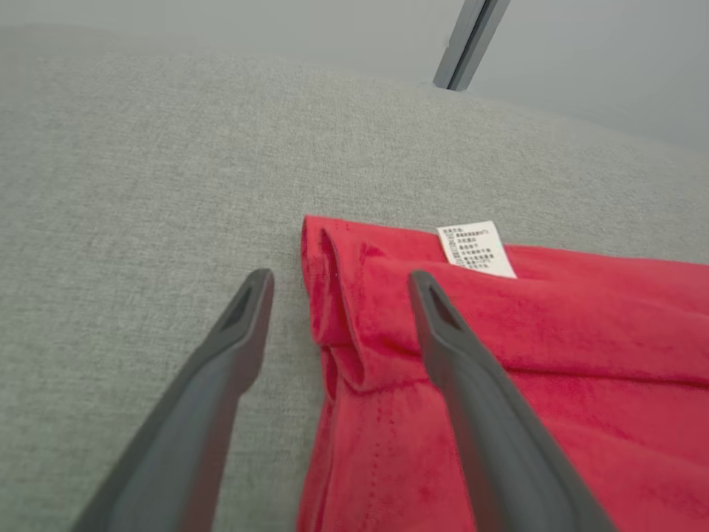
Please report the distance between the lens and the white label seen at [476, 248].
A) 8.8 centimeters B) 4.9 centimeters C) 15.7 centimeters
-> C)
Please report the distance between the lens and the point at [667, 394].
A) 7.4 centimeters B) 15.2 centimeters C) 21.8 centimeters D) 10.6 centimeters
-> B)
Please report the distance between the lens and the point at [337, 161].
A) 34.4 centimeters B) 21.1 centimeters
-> B)
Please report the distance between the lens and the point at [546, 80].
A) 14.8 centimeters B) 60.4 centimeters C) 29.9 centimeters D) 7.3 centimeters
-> B)
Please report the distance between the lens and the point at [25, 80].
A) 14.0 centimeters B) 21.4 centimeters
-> B)
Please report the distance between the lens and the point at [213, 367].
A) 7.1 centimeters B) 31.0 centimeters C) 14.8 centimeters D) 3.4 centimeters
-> A)
